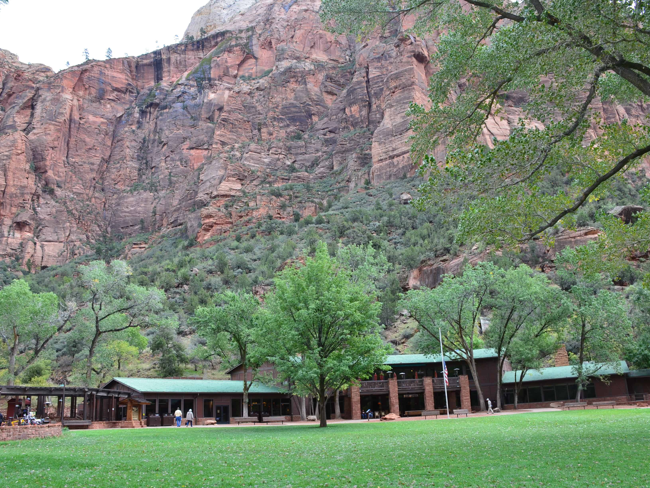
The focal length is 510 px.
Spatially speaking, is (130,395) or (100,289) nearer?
(130,395)

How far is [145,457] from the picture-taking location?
14.2 m

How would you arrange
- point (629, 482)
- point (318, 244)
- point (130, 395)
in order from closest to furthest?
point (629, 482) → point (130, 395) → point (318, 244)

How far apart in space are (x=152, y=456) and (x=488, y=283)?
103 ft

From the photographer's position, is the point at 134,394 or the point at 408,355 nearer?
the point at 134,394

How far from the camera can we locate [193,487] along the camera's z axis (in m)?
9.70

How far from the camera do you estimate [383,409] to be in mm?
46093

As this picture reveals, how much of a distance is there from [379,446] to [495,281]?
1064 inches

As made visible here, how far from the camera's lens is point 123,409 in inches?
1586

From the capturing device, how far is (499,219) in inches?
602

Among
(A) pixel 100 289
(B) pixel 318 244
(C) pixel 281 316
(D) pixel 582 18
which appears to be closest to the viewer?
(D) pixel 582 18

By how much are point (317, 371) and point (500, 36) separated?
17628 mm

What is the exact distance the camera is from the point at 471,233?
1565 cm

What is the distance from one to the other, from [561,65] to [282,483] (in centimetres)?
1259

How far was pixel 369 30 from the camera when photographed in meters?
17.8

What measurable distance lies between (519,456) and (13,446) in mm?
17107

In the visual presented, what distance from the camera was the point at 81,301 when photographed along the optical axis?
73.7m

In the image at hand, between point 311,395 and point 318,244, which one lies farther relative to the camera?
point 318,244

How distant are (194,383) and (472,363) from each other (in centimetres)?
2230

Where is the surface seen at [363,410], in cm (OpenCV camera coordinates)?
(336, 1475, 4508)

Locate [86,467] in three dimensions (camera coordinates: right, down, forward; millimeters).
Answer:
(-5818, 5459, 12265)

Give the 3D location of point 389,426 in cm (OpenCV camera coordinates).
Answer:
(344, 973, 2720)

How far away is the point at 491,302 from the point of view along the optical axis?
40.6 metres
